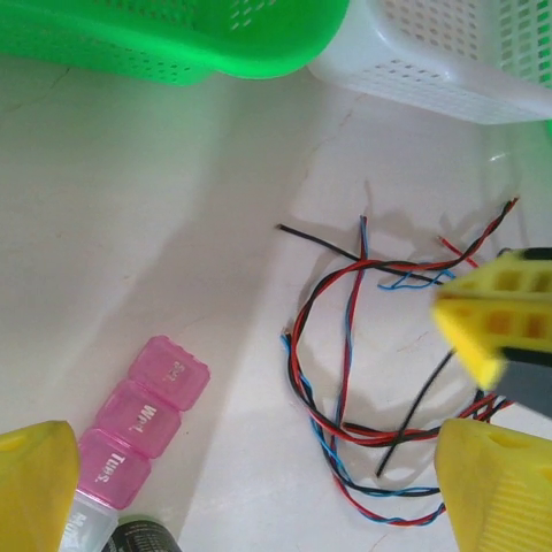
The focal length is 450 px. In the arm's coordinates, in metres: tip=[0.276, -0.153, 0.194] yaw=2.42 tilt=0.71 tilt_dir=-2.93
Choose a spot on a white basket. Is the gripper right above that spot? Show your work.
White basket: pixel (551, 60)
Where the gripper would land: (111, 370)
Error right in the picture: about 0.327 m
Error up in the picture: about 0.232 m
Picture right, in the arm's axes = (cos(yaw), sin(yaw)) = (cos(2.42), sin(2.42)) = (-0.751, 0.661)
Picture up, in the arm's axes = (-sin(yaw), cos(yaw)) = (-0.661, -0.751)
Move = error right * picture right + error up * picture up = 0.327 * (-0.751, 0.661) + 0.232 * (-0.661, -0.751) = (-0.399, 0.042) m
Target = tip + move = (0.276, -0.153) + (-0.399, 0.042) = (-0.123, -0.111) m
Distance to move = sqrt((-0.399)^2 + 0.042^2) = 0.401 m
Lined up (within 0.02 m)? 0.401 >= 0.02, so no
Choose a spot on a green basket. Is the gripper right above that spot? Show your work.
Green basket: pixel (165, 40)
Where the gripper would land: (111, 370)
Error right in the picture: about 0.000 m
Error up in the picture: about 0.135 m
Picture right, in the arm's axes = (cos(yaw), sin(yaw)) = (cos(2.42), sin(2.42)) = (-0.751, 0.661)
Picture up, in the arm's axes = (-sin(yaw), cos(yaw)) = (-0.661, -0.751)
Move = error right * picture right + error up * picture up = 0.000 * (-0.751, 0.661) + 0.135 * (-0.661, -0.751) = (-0.089, -0.101) m
Target = tip + move = (0.276, -0.153) + (-0.089, -0.101) = (0.187, -0.254) m
Distance to move = sqrt((-0.089)^2 + (-0.101)^2) = 0.135 m
Lined up (within 0.02 m)? 0.135 >= 0.02, so no
